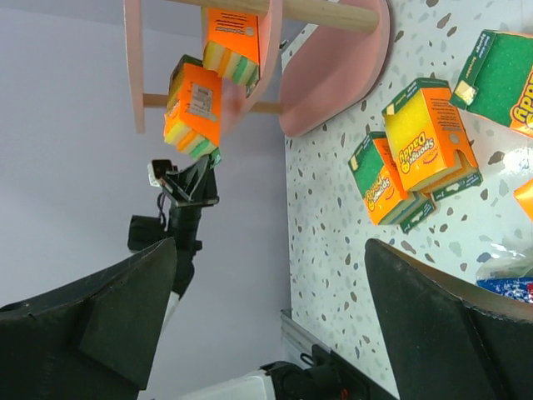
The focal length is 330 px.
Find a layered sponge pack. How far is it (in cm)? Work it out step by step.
Position in the image: (195, 87)
Edge pixels: (190, 156), (195, 58)
Span in pixels = √((195 - 190)² + (156 - 58)²) = 98 px
Real span ≈ 14.5 cm
Depth = focal length × real span / span in pixels = 330 × 14.5 / 98 = 48.8 cm
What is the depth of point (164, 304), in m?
0.132
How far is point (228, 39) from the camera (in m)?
0.425
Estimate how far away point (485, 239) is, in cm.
35.3
